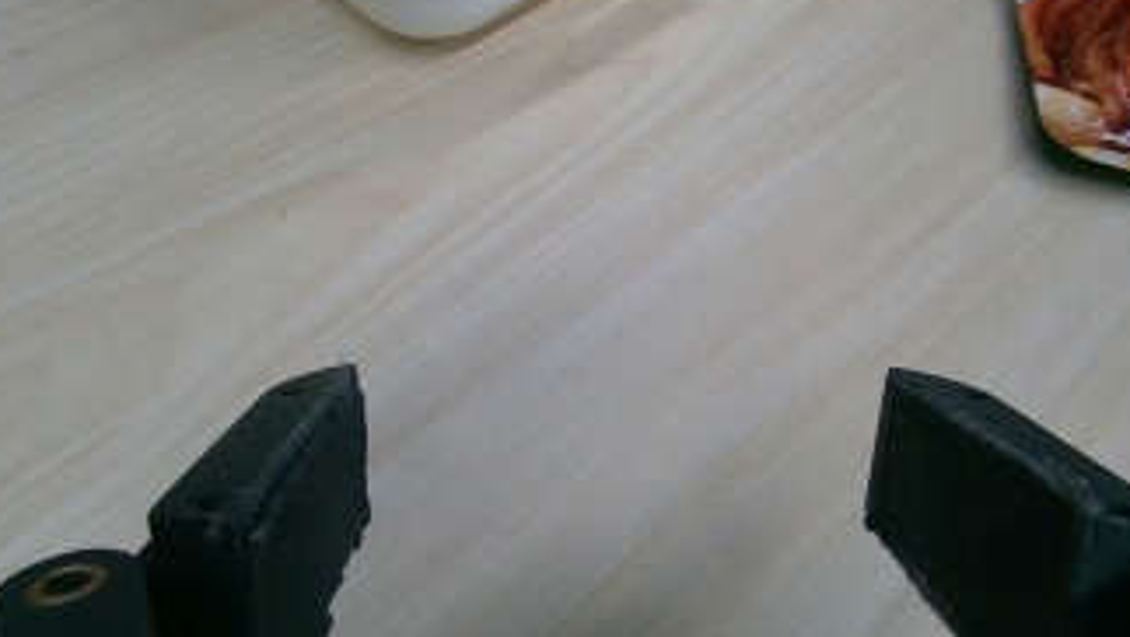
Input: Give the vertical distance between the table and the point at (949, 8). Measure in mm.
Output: 0 millimeters
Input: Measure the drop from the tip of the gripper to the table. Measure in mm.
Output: 35 millimeters
